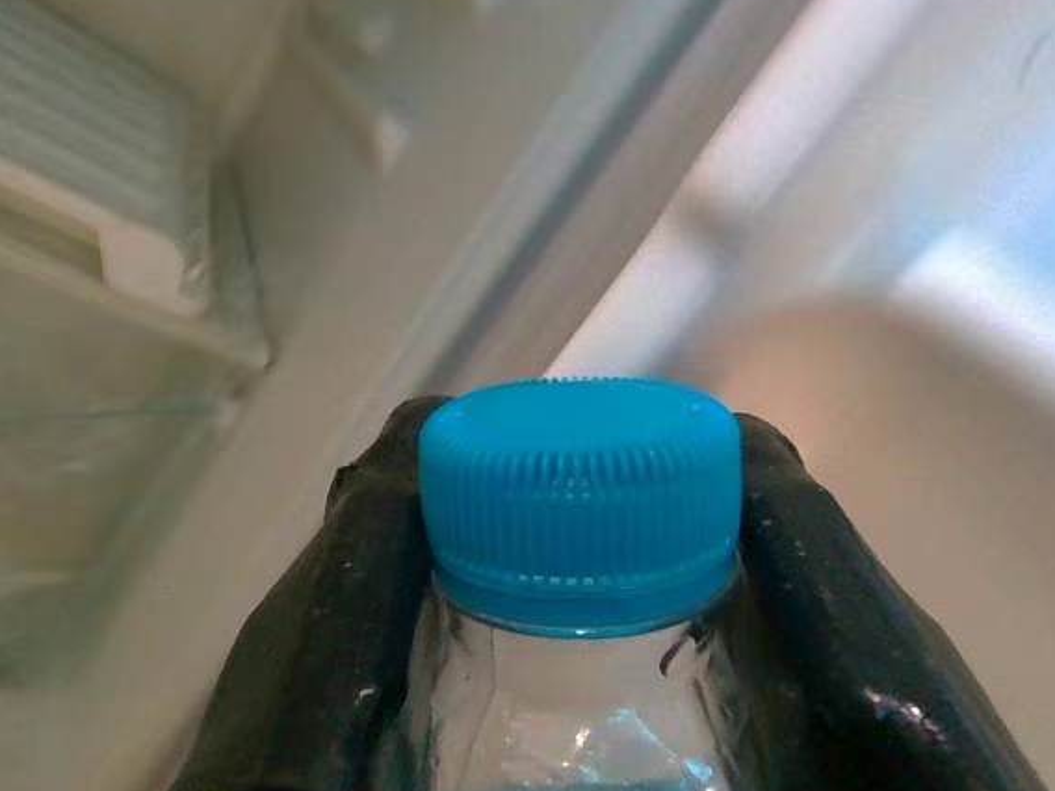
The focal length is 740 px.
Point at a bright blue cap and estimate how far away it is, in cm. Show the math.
Position in the image: (582, 500)
Opposite edges: (424, 507), (740, 507)
Size in pixels = 740 − 424 = 316 px
True size ≈ 2.9 cm
Distance = focal length × true size / size in pixels = 740 × 2.9 / 316 = 6.8 cm
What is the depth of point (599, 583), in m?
0.063
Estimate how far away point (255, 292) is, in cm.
29.8
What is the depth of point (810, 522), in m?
0.068
